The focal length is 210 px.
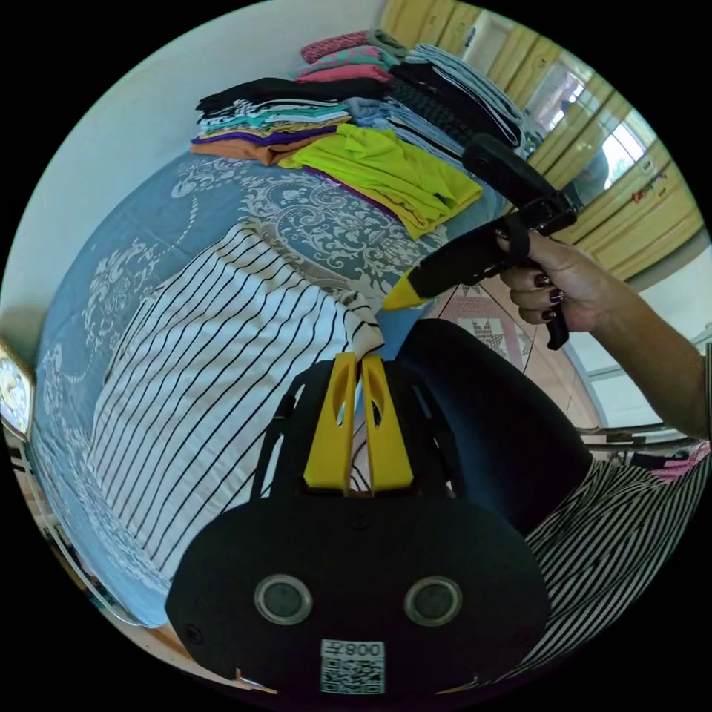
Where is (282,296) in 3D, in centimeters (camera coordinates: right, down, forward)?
(-11.0, -9.7, 28.4)

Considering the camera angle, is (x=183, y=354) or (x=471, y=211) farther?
(x=471, y=211)

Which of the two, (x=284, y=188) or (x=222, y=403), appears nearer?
(x=222, y=403)

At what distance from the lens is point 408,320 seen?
0.306 meters

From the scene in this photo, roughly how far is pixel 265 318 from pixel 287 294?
46 millimetres

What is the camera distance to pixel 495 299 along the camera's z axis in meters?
1.089

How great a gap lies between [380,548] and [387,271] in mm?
364

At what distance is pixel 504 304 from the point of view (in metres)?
1.093

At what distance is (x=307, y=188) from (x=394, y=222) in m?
0.217

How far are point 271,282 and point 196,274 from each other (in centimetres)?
15.7

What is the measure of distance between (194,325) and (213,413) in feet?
0.466

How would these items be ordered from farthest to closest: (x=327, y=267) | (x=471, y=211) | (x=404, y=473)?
1. (x=471, y=211)
2. (x=327, y=267)
3. (x=404, y=473)

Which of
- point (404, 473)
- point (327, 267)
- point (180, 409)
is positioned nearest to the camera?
point (404, 473)

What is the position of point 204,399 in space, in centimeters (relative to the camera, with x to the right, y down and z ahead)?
(-21.1, 5.0, 23.7)

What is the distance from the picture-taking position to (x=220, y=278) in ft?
0.924

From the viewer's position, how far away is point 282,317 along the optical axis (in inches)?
11.01

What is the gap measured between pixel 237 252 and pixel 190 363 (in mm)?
201

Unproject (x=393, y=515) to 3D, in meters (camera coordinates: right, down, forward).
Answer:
(0.010, 0.042, 0.048)

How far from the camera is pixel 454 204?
363mm

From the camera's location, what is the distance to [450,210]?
368 millimetres

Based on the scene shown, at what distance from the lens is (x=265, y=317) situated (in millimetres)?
280

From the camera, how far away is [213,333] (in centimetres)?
26.4

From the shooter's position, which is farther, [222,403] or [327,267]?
[327,267]
